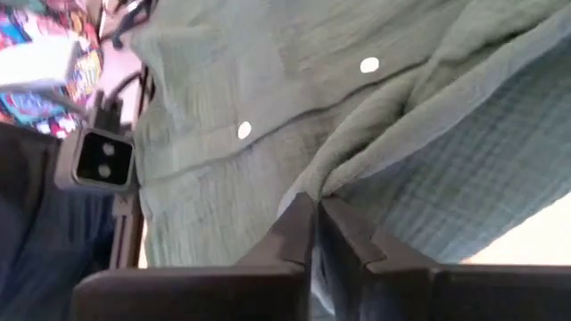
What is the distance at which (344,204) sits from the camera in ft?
0.298

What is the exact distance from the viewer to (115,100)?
261 mm

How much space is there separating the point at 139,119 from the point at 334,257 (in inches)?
9.41

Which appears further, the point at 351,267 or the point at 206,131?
the point at 206,131

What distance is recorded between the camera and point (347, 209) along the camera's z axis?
87mm

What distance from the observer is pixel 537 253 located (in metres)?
0.132

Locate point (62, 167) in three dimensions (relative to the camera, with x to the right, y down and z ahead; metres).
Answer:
(-0.171, 0.004, 0.219)

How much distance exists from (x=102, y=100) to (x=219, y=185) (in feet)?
0.472

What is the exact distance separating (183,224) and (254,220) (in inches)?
2.45

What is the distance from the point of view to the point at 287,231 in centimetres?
7.2

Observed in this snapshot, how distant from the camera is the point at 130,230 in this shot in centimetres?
24.1

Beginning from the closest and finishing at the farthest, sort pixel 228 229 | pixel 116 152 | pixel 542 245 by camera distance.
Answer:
1. pixel 542 245
2. pixel 228 229
3. pixel 116 152

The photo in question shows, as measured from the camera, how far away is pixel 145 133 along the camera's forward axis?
0.252m

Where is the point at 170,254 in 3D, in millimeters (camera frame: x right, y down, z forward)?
(-86, 69, 213)

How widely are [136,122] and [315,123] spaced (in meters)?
0.175

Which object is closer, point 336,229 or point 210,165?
point 336,229

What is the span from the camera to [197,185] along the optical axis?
0.709ft

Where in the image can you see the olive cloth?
(335, 178)
